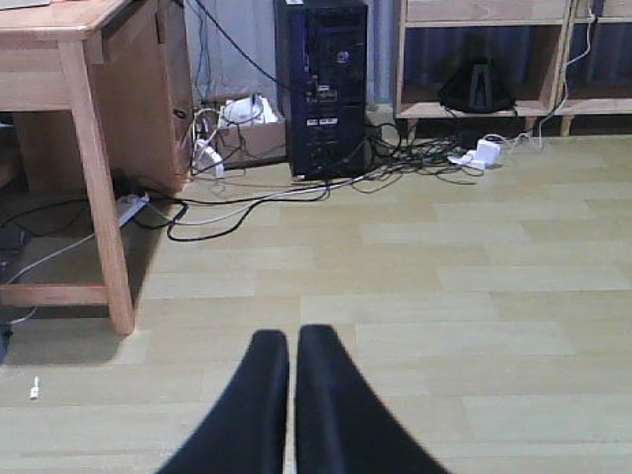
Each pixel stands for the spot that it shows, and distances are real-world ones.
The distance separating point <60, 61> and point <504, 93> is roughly 1.79 metres.
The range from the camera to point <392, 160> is 2.45 metres.
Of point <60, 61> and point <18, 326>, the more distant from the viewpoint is point <18, 326>.
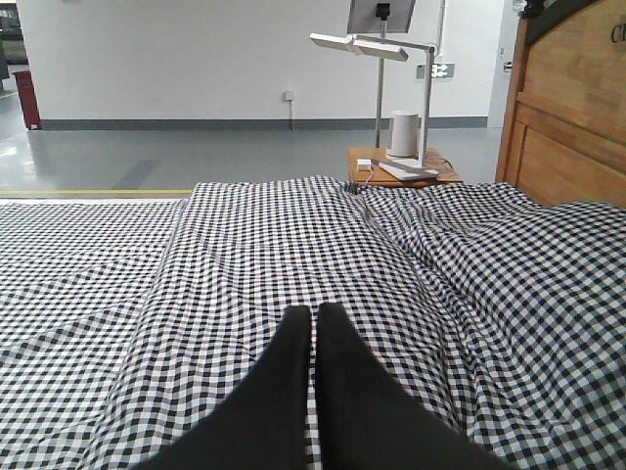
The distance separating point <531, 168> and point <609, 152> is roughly 0.40 metres.
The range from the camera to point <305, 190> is 1.38 metres.
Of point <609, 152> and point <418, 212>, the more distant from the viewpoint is point <418, 212>.
